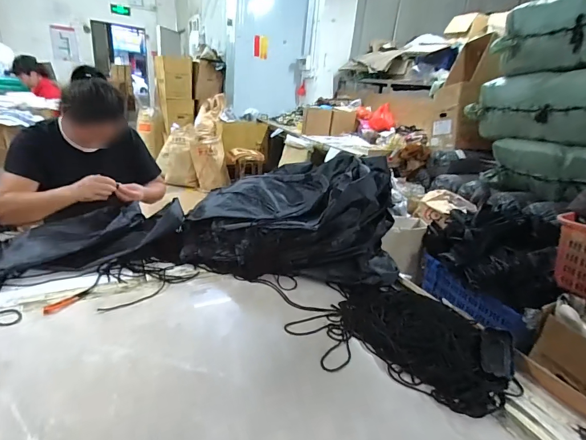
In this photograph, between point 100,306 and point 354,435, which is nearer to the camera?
point 354,435

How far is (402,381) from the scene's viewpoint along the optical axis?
0.60m

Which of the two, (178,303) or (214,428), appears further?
(178,303)

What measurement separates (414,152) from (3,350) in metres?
2.29

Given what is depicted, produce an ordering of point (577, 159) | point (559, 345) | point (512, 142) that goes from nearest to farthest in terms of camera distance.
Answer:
1. point (559, 345)
2. point (577, 159)
3. point (512, 142)

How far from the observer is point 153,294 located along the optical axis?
76.6 centimetres

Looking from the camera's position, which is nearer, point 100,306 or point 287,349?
point 287,349

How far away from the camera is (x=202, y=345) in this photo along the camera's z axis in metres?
0.64

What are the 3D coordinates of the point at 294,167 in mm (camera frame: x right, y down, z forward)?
(7, -183, 1166)

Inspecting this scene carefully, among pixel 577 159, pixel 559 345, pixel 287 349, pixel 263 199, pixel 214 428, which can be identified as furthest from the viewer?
pixel 577 159

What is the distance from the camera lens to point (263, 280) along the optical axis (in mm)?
860

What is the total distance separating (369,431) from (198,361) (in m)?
0.31

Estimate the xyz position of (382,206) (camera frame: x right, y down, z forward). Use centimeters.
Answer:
(26.3, -4.1, 98.5)

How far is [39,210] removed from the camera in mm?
1003

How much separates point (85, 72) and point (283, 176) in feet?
2.28

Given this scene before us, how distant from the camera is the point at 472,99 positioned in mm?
2029

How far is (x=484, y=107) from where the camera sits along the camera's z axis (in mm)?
1913

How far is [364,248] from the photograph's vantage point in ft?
3.02

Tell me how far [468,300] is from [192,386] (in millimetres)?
1454

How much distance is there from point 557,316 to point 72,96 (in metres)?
1.79

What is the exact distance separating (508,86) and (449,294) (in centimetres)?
113.0

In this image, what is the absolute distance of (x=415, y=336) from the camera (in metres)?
0.65

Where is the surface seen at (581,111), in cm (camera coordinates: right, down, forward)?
(127.9, -48.2, 149.2)
